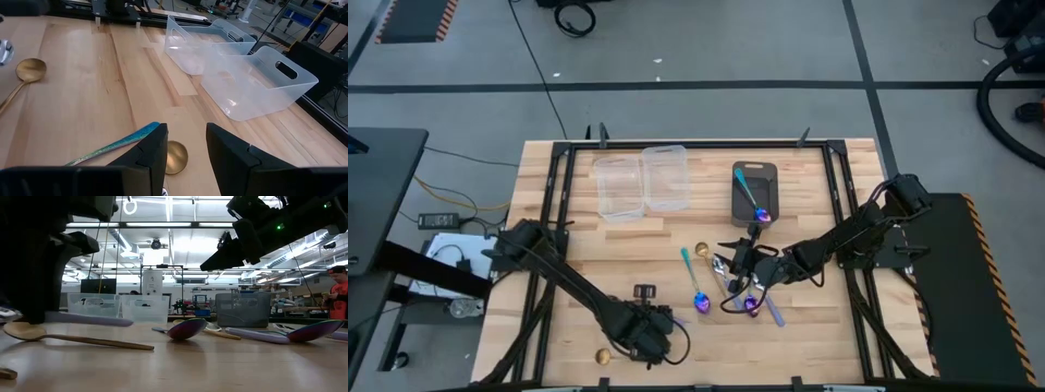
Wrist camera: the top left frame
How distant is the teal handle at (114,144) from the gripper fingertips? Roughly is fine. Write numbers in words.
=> six inches
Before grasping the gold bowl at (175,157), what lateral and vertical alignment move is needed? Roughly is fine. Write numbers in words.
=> left by zero inches, down by three inches
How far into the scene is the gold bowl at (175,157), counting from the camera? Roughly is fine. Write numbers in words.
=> eight inches
